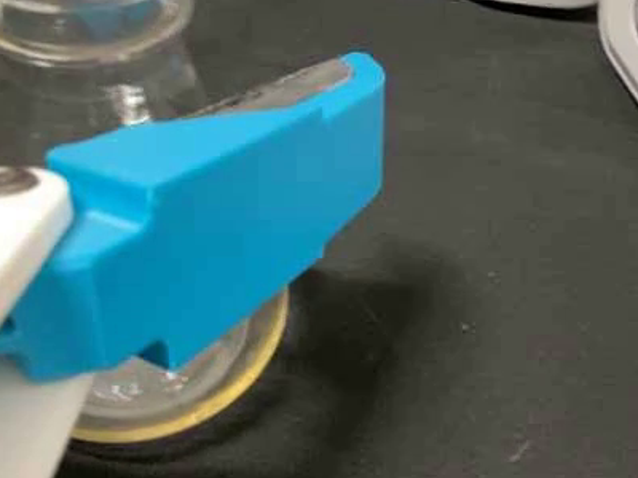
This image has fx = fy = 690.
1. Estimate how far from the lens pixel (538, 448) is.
0.192 m
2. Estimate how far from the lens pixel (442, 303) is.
0.221 m
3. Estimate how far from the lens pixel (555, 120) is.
0.282 m
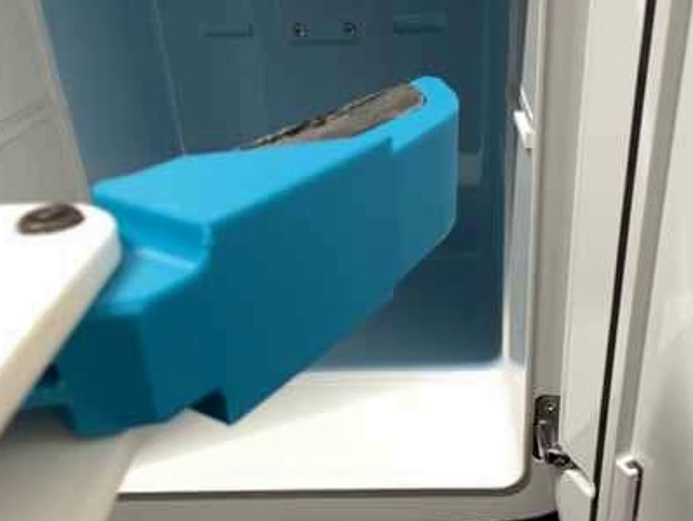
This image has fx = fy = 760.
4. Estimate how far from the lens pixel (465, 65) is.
0.451 m
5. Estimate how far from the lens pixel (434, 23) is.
0.442 m
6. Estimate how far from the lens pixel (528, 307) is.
0.302 m
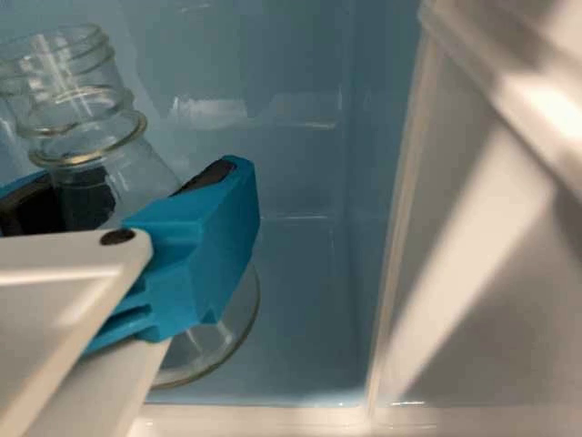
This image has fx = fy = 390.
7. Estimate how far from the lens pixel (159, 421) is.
0.171 m
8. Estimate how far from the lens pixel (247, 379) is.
0.184 m
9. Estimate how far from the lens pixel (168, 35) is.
0.203 m
